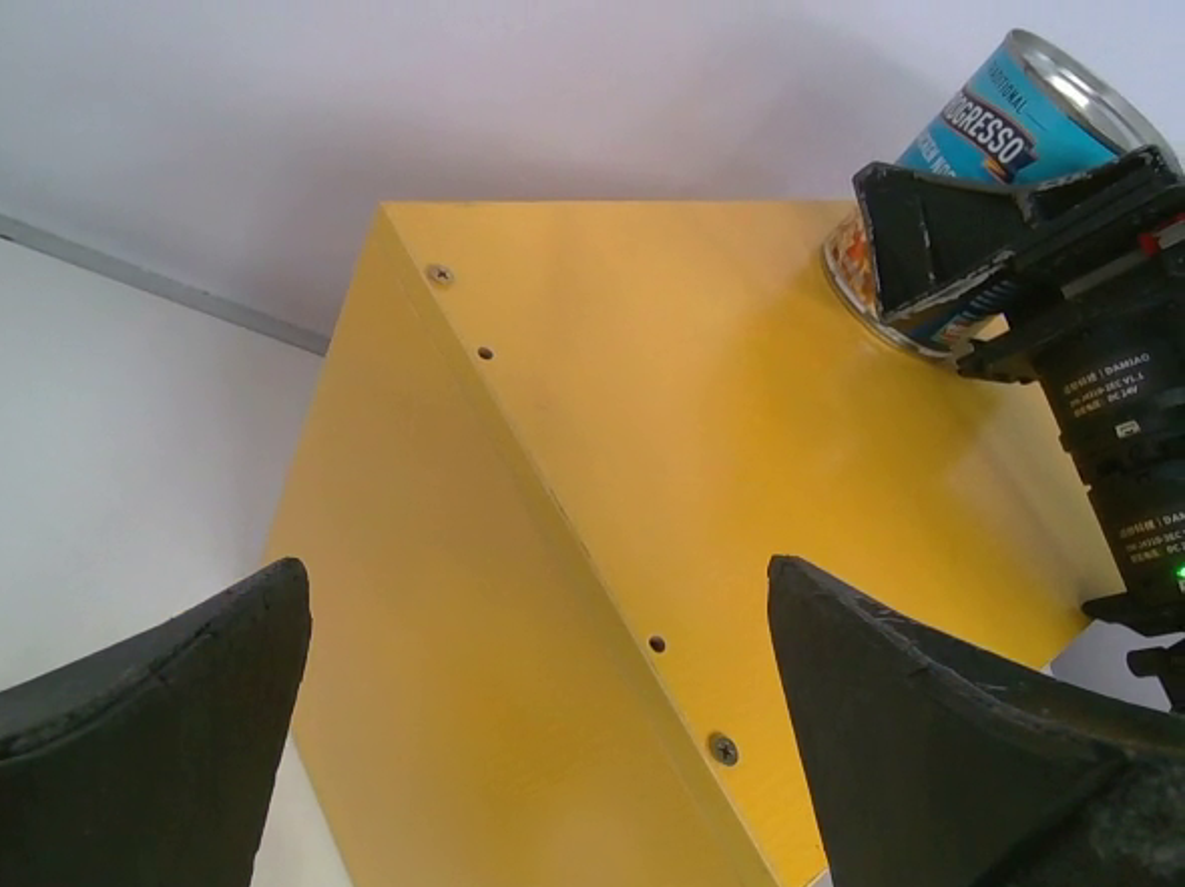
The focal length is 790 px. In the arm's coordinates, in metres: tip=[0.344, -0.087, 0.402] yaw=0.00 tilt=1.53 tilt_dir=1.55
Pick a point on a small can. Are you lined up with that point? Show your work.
Small can: pixel (1035, 119)
Going straight down, the gripper lands at: (456, 671)
Offset right in the picture ≈ 0.183 m
Offset up in the picture ≈ 0.214 m
Picture right, in the arm's axes = (cos(yaw), sin(yaw)) = (cos(0.00), sin(0.00)) = (1.000, 0.000)
Picture up, in the arm's axes = (-sin(yaw), cos(yaw)) = (0.000, 1.000)
Move = offset right * picture right + offset up * picture up = 0.183 * (1.000, 0.000) + 0.214 * (0.000, 1.000) = (0.183, 0.214) m
New position = tip + move = (0.344, -0.087) + (0.183, 0.214) = (0.527, 0.127) m
Length of the move = sqrt(0.183^2 + 0.214^2) = 0.282 m
Lined up (within 0.02 m)? 0.282 >= 0.02, so no
